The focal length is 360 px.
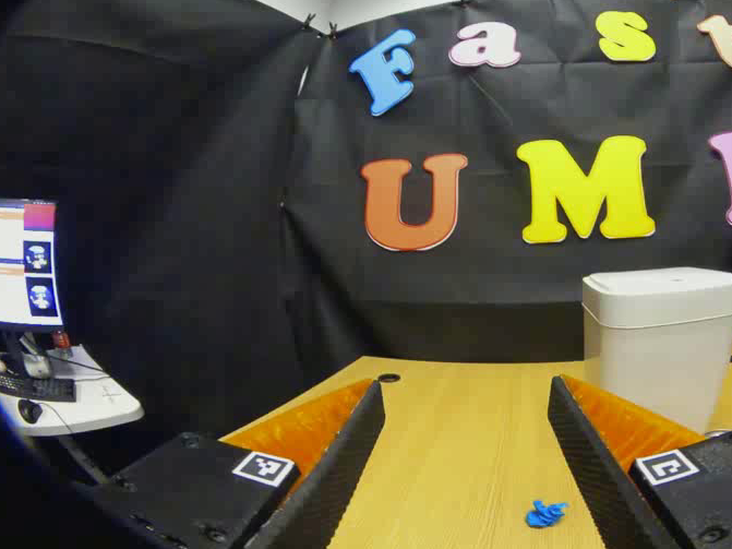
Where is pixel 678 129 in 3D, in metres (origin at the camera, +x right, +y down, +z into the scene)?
(0.776, -0.425, 0.551)

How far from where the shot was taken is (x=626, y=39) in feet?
1.857

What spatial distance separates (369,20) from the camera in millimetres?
936

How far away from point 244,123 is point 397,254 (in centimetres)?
62.4

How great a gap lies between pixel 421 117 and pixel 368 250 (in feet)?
1.448

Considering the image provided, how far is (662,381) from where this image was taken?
262mm

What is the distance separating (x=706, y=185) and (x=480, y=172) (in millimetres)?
607

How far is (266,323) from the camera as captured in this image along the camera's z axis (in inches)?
39.30

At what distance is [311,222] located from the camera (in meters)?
0.989

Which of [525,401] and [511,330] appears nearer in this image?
[525,401]

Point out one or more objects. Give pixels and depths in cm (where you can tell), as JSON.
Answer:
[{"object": "small white side table", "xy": [85, 400]}, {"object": "white garbage bin", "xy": [661, 341], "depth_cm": 25.8}, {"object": "monitor", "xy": [3, 263]}, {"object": "small blue crumpled paper", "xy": [547, 514]}]

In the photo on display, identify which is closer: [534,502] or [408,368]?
[534,502]

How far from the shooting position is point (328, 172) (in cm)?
97.1

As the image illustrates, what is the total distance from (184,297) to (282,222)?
39.3 cm

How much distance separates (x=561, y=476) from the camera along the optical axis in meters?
0.315

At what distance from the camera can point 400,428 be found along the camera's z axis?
519mm

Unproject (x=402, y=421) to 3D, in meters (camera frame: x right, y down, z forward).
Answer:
(0.043, 0.280, 0.538)

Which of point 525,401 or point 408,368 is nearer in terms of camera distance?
point 525,401
